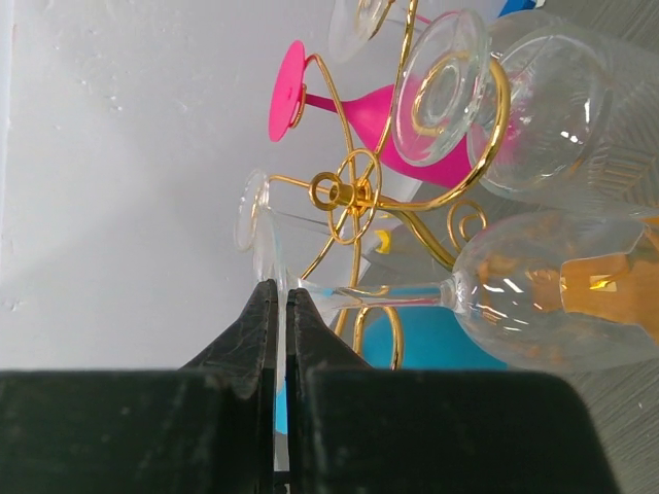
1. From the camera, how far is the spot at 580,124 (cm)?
17.5 cm.
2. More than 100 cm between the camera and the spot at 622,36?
No.
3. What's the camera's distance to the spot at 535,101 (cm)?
17.0 cm.
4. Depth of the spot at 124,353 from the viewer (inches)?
31.9 in.
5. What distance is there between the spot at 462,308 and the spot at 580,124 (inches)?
3.3 in.
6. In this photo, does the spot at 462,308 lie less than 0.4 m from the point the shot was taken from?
Yes.
